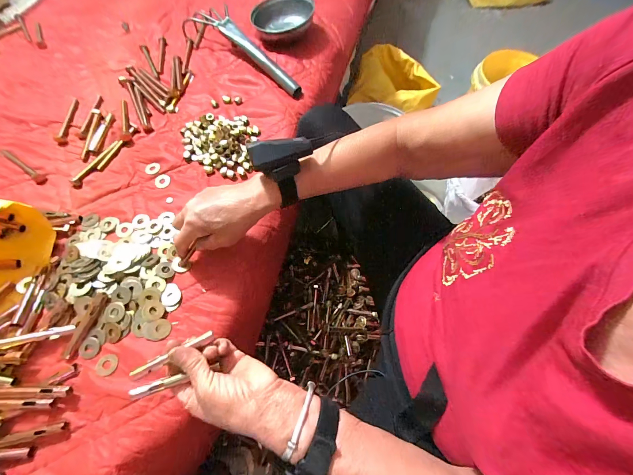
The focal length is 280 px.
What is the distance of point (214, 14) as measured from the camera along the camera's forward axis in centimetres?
58.0

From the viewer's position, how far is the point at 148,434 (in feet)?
1.01

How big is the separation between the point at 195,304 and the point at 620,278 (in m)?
0.40

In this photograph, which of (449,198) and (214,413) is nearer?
(214,413)

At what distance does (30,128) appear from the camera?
0.50 m

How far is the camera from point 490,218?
0.27m

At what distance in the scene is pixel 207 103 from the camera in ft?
1.75

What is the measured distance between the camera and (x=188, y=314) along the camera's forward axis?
1.218ft

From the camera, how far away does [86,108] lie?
51.2 cm

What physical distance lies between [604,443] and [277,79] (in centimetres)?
62.6

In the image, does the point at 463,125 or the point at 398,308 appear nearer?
the point at 463,125

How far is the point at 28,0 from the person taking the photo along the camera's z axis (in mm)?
719

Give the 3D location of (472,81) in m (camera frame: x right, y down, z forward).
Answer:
(0.522, -0.521, 0.936)

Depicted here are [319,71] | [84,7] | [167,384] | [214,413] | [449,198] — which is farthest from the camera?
[84,7]

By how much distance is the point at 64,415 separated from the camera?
319 millimetres

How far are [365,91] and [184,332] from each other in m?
1.04

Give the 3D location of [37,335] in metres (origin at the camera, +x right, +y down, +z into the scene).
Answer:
(-0.332, 0.117, 0.333)

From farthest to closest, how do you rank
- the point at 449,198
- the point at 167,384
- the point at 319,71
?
the point at 319,71, the point at 449,198, the point at 167,384

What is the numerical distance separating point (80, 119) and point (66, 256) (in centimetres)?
27.4

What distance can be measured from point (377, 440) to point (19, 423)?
393mm

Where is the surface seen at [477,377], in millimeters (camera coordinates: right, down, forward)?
(132, 114, 229)

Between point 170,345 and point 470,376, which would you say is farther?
point 170,345

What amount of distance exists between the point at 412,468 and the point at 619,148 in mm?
292
